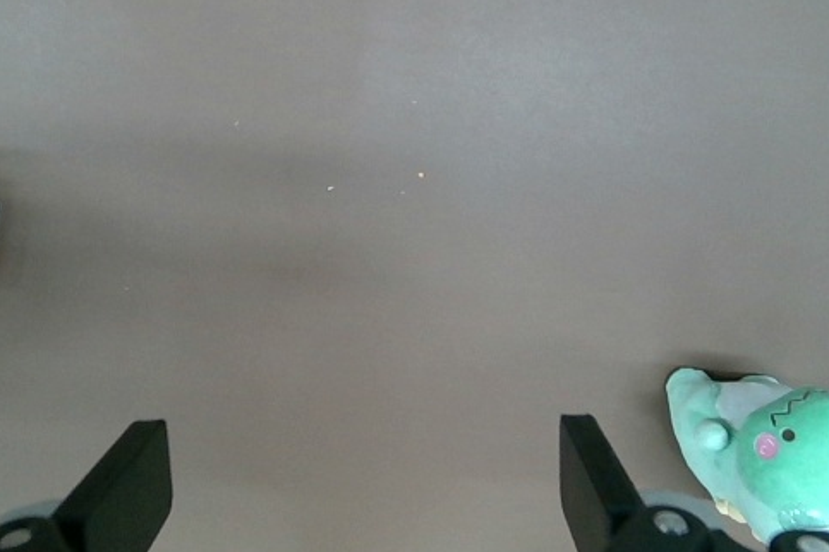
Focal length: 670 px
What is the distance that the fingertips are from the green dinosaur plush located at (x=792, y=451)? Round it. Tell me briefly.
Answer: 0.41 m.
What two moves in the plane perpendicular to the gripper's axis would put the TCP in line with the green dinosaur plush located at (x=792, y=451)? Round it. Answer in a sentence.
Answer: The gripper should go 0.27 m right and 0.15 m down.
